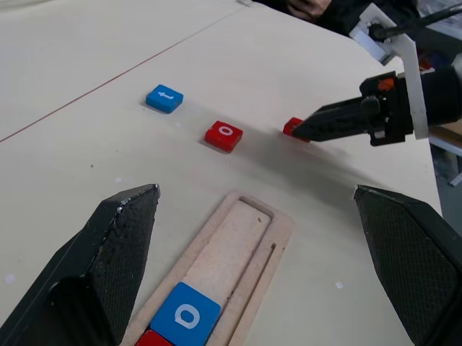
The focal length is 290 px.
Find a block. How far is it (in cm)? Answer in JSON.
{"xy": [185, 320], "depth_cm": 15.9}
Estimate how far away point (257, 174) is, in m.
0.256
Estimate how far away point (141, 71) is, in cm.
32.2
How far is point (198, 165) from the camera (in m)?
0.246
